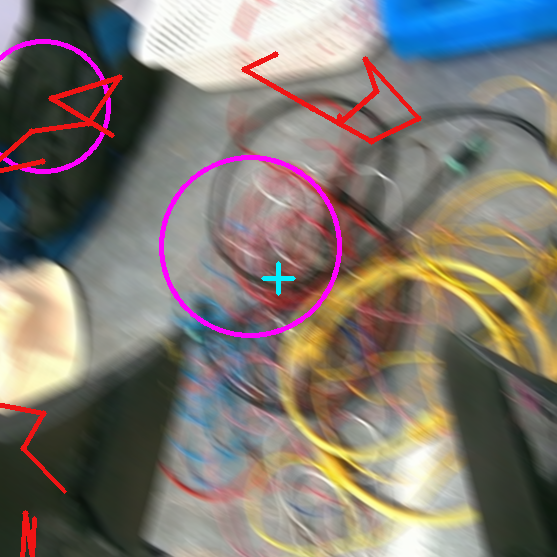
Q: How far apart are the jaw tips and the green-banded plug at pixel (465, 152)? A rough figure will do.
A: 27 centimetres
